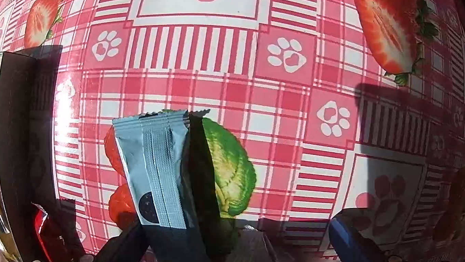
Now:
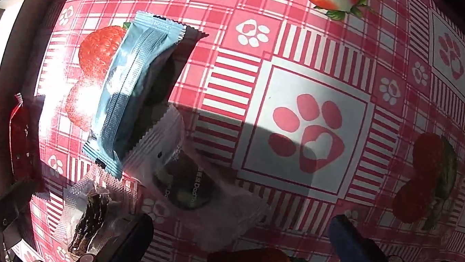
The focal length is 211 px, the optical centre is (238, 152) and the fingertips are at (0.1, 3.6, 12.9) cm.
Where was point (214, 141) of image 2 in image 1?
[305, 235]
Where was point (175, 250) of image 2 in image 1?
out of view
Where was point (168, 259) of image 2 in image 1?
out of view
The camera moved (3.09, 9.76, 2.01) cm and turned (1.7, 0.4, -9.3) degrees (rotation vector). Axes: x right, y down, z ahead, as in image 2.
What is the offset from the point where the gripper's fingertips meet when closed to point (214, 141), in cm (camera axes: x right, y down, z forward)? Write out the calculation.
Same point in image 1: (305, 235)
Lens distortion: too large to triangulate
Estimated depth ≈ 12.4 cm
Right of the camera = (x − centre x) × depth ÷ focal length = (214 − 238) × 12.4 ÷ 211 = -1.4 cm
Down from the camera = (y − centre y) × depth ÷ focal length = (141 − 152) × 12.4 ÷ 211 = -0.6 cm
From the fingertips = (right, down, depth) − fingertips = (-1.4, -0.6, 12.4) − (0.1, 3.6, 12.9) = (-1.5, -4.2, -0.5) cm
Is that point where the fingertips would close? no
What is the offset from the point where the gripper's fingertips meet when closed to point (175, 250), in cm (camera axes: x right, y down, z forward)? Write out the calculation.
Same point in image 1: out of view, so can't triangulate
Estimated depth ≈ 13.9 cm
Right of the camera ≈ -4.7 cm
Down from the camera ≈ 7.2 cm
From the fingertips = (right, down, depth) − fingertips = (-4.7, 7.2, 13.9) − (0.1, 3.6, 12.9) = (-4.8, 3.6, 1.0) cm
Is that point where the fingertips would close? no
